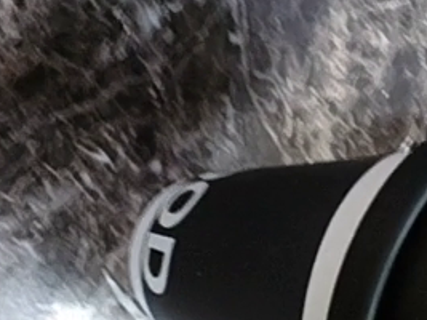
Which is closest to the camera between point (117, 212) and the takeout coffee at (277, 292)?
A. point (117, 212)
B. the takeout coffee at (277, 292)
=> B. the takeout coffee at (277, 292)
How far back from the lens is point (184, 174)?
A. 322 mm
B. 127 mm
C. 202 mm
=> C. 202 mm
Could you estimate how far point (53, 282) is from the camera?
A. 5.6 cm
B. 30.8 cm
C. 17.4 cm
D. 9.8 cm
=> C. 17.4 cm
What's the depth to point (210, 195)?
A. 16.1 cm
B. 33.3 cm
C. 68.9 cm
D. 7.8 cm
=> A. 16.1 cm
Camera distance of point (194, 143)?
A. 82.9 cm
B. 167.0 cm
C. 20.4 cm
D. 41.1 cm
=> C. 20.4 cm
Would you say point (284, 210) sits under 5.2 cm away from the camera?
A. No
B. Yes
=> A. No
